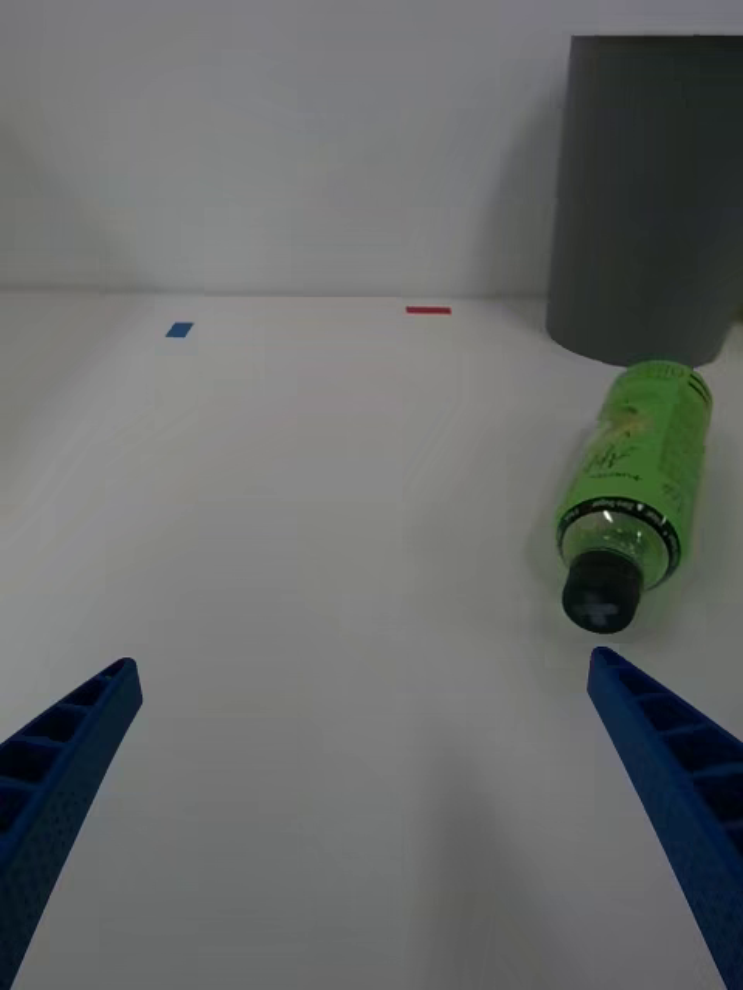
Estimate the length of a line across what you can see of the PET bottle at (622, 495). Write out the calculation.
Physical size ~ 5.7 cm
Endpoints: (570, 486), (693, 509)
Apparent size = sqrt((693 - 570)**2 + (509 - 486)**2) = 125 px
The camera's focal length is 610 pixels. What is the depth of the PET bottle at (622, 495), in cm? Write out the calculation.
Depth = focal length * physical size / apparent size = 610 * 5.7 / 125 = 27.8 cm
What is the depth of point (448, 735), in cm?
24.1
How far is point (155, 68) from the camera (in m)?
0.533
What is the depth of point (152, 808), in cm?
21.8
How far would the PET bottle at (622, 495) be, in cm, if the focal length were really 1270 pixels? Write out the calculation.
Depth = focal length * physical size / apparent size = 1270 * 5.7 / 125 = 57.9 cm
